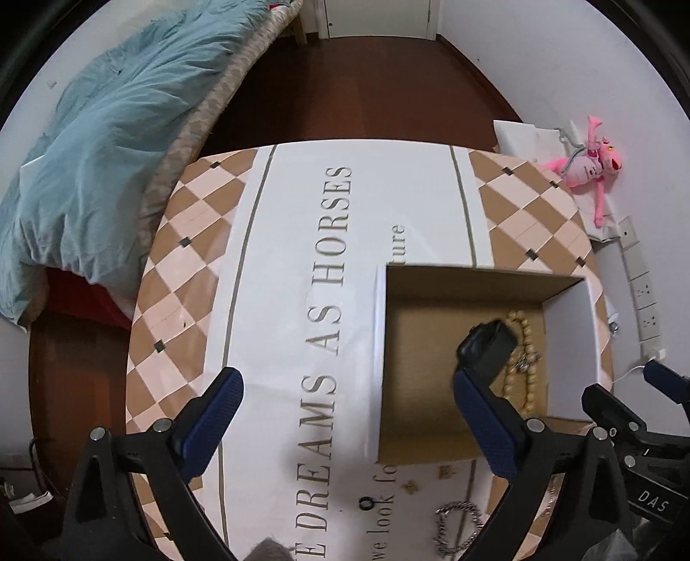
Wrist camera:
<question>Point (199, 416) vs point (312, 403): is the first one farther from the camera?</question>
<answer>no</answer>
<question>Point (230, 186) vs point (549, 146): is the first one farther from the camera?</question>
<answer>no</answer>
<question>Point (548, 290) vs point (201, 288): is the first one farther from the camera?</question>
<answer>no</answer>
<question>Distance of point (390, 379) from the lens?</question>
<answer>~20.3cm</answer>
<question>Tell me how far it is between point (312, 403) and point (390, 379).</question>
<answer>~6.7cm</answer>
<question>What's the spatial distance between point (199, 416) and point (548, 290)?</question>
<answer>~24.8cm</answer>
